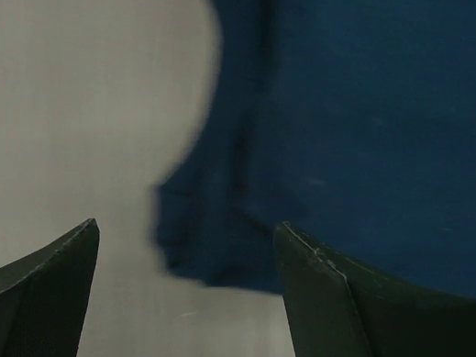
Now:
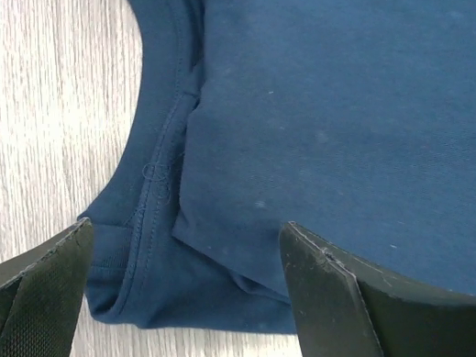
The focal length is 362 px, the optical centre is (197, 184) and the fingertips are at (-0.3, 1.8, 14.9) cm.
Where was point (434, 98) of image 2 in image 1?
out of view
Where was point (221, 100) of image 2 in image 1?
[284, 85]
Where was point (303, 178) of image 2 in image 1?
[355, 159]
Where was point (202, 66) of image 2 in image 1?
[269, 55]
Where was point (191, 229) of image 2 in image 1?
[254, 200]
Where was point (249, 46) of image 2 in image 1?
[313, 37]
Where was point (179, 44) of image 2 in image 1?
[249, 35]
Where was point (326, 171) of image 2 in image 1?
[379, 153]
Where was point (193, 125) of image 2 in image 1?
[258, 107]
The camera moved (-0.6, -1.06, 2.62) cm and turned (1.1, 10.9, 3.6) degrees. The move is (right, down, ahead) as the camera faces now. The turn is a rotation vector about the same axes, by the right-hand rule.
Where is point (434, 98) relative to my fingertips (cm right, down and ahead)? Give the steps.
Same point in image 1: out of view, so can't triangulate
Estimated depth ≈ 16.7 cm
Right of the camera ≈ 11.1 cm
Down from the camera ≈ -4.0 cm
Offset = (right, down, depth) - fingertips = (11.1, -4.0, 16.7) - (-0.3, 1.8, 14.9) = (11.4, -5.8, 1.8) cm
Between the fingers? no
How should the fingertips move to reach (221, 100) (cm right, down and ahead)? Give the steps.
Same point in image 1: (284, 85)
Lens distortion: small
Corrected for the turn = (284, 85) rotated by (-1.1, -10.9, -3.6) degrees = (207, 92)
Parallax in x = 207 - 221 = -14 px
Pixels from centre = 207 - 197 = 10 px
Depth = (focal length × move right - pixels from centre × move ahead) / parallax = (362 × (-0.6) - 10 × 2.62) / (-14) = (-217.2 - 26.2) / (-14) = -243.4 / (-14) = 17.4 cm
Right of the camera = (x - centre x) × depth / focal length = (221 - 197) × 17.4 / 362 = 1.2 cm
Down from the camera = (y - centre y) × depth / focal length = (100 - 184) × 17.4 / 362 = -4.0 cm
Offset = (right, down, depth) - fingertips = (1.2, -4.0, 17.4) - (-0.3, 1.8, 14.9) = (1.5, -5.8, 2.5) cm
Between the fingers? no
